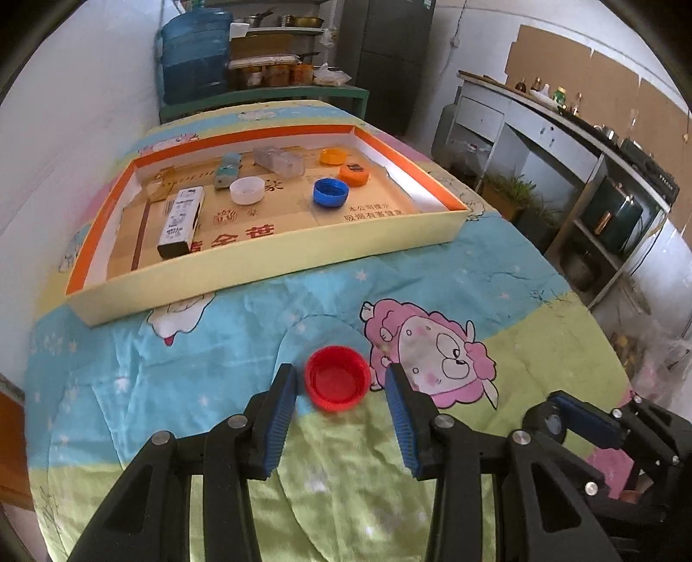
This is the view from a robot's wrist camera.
The estimated depth of the red cap seen at (x=337, y=381) from the camera is 4.9 inches.
From the lens, the shallow box seen at (x=277, y=255) is about 5.8 inches away.
Pixel (x=159, y=187) lies at a distance from the red cap seen at (x=337, y=381) of about 10.7 inches.
The z-distance from the camera to pixel (x=319, y=140) is 12.0 inches.
The distance separating pixel (x=406, y=238) and pixel (x=288, y=252) is roughly 3.4 inches.
Pixel (x=443, y=247) and the shallow box seen at (x=277, y=255) sit about 5.3 inches from each other.
